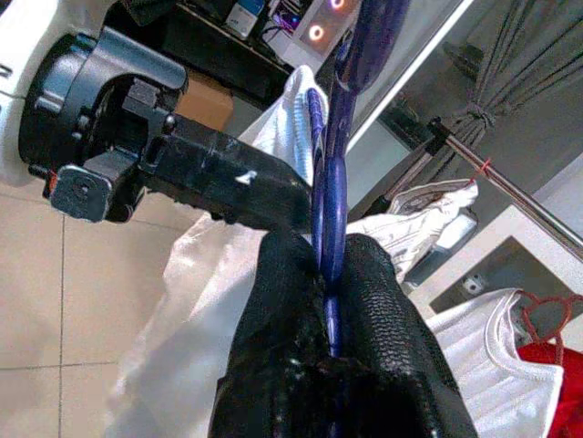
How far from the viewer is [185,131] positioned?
122mm

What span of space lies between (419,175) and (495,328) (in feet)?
1.035

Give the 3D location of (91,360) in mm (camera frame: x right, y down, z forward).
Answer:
(-475, 342, 887)

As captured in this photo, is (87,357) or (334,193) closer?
(334,193)

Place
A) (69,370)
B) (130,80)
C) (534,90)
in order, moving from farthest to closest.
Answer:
(534,90) > (69,370) > (130,80)

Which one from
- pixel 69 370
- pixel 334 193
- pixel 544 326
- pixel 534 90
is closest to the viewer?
pixel 334 193

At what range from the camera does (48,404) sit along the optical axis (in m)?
0.806

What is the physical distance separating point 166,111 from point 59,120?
3.0 centimetres

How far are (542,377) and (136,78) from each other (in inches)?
20.77

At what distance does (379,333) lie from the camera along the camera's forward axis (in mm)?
62

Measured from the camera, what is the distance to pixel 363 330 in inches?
2.51

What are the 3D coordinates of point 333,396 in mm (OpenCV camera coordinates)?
(7, 29, 60)

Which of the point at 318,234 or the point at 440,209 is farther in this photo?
the point at 440,209

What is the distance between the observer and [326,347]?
0.212ft

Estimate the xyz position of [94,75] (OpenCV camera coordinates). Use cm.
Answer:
(-5.8, -4.2, 10.9)

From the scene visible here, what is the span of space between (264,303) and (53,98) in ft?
0.290

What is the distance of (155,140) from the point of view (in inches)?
4.71

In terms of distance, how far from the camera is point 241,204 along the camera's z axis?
5.11 inches

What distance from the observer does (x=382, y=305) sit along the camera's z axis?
6.6 cm

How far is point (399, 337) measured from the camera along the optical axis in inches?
2.38

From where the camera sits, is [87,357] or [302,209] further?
[87,357]

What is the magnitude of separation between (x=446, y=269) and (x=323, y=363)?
3.499 feet

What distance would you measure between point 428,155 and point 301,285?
691 mm
